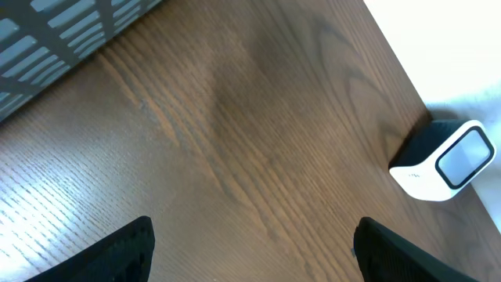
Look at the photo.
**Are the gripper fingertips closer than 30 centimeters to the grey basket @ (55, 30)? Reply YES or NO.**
YES

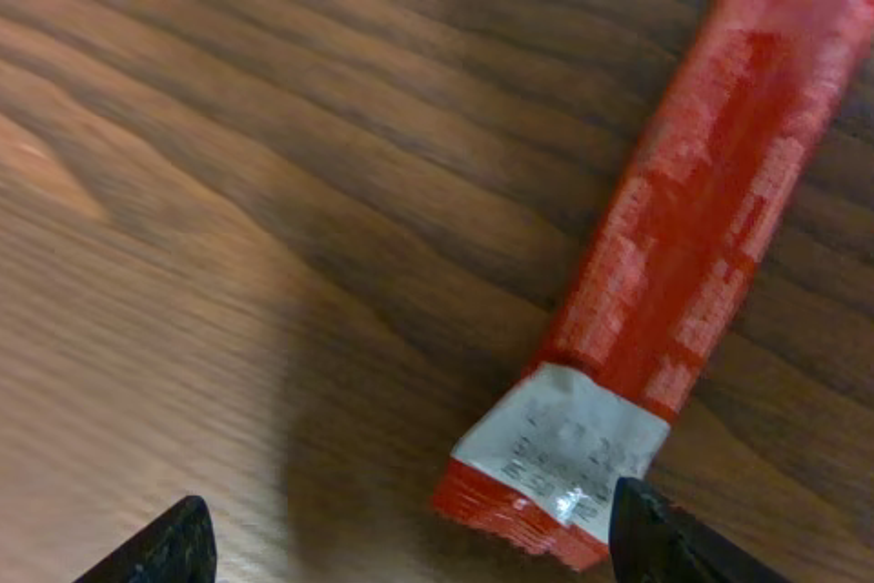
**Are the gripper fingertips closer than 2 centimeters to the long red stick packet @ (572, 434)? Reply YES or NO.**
NO

